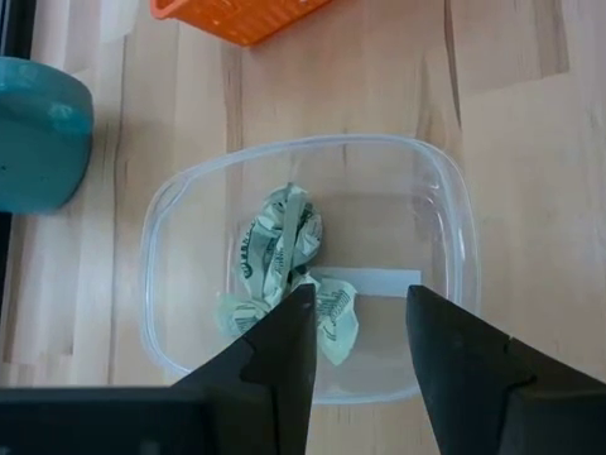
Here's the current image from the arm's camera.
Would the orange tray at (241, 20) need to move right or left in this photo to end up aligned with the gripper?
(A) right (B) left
A
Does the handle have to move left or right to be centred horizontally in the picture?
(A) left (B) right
B
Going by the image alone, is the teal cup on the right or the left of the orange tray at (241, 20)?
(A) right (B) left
B
